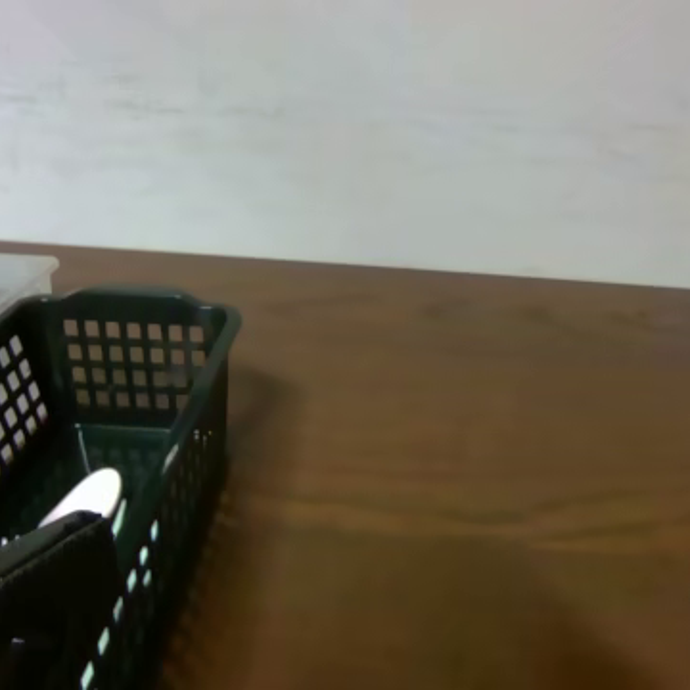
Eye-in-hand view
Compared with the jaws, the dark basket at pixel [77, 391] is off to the left.
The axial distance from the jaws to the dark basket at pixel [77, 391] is 24.8 centimetres.
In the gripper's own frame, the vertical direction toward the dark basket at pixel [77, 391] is down.
